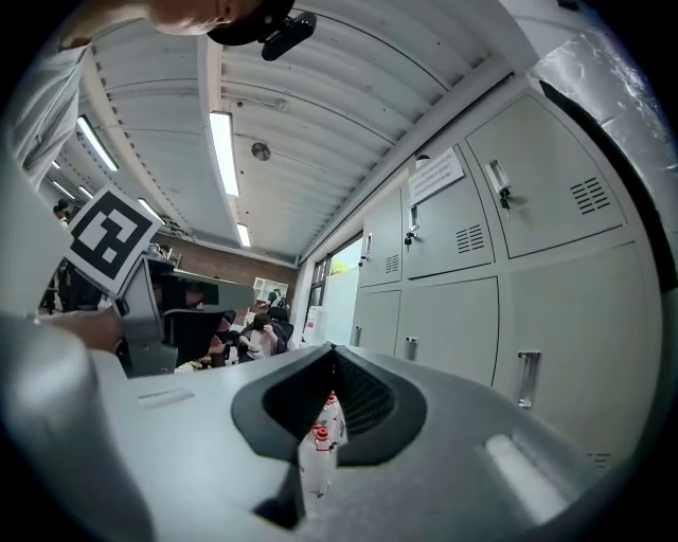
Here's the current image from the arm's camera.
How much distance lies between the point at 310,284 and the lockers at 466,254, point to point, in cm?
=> Around 416.7cm.
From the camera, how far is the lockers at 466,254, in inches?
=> 12.7in, roughly.
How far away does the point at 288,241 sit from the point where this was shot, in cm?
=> That's 409.4cm.
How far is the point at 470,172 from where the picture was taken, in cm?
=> 32.8cm or so.
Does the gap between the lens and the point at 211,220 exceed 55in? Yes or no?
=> yes
